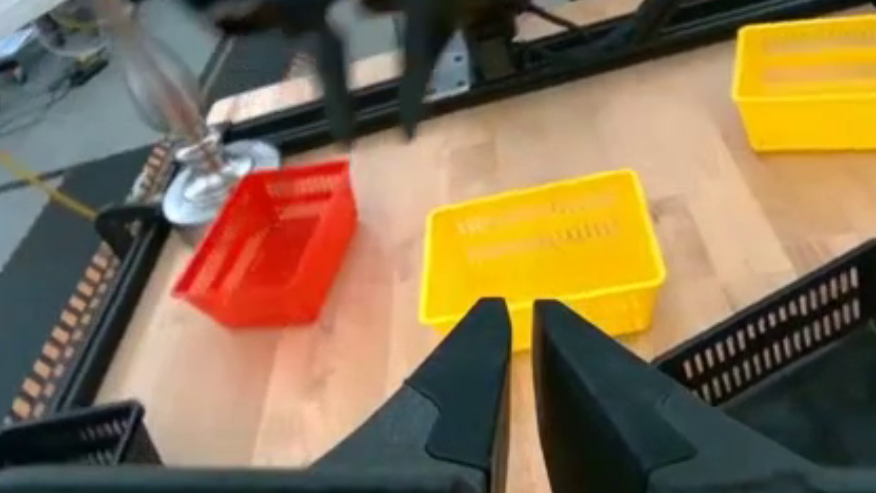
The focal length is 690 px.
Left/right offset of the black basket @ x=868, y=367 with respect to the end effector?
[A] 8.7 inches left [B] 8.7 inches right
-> [B] 8.7 inches right
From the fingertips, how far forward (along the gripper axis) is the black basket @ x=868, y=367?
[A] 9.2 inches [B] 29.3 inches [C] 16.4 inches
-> [A] 9.2 inches
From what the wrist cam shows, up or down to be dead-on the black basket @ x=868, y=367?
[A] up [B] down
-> [B] down
